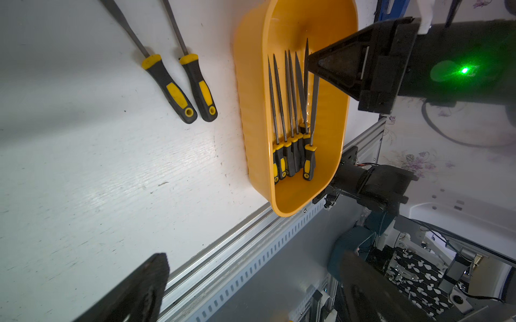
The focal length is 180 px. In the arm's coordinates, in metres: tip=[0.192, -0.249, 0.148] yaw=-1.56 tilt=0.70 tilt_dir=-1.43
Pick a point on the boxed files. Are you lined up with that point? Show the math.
Boxed files: pixel (287, 163)
Going straight down, the gripper lands at: (171, 168)
Offset right in the image: about 0.170 m
Offset up in the image: about -0.035 m, ignoring height (the point only appears above the landing spot because of the viewpoint)
Image right, in the arm's axes = (cos(yaw), sin(yaw)) = (cos(-1.56), sin(-1.56)) = (0.011, -1.000)
Image up, in the arm's axes = (-sin(yaw), cos(yaw)) = (1.000, 0.011)
Move = offset right * image right + offset up * image up = 0.170 * (0.011, -1.000) + (-0.035) * (1.000, 0.011) = (-0.033, -0.170) m
Goal = tip + move = (0.192, -0.249) + (-0.033, -0.170) = (0.159, -0.419) m
Distance to move = sqrt((-0.033)^2 + (-0.170)^2) = 0.173 m
Lined up (within 0.02 m)? 0.173 >= 0.02, so no
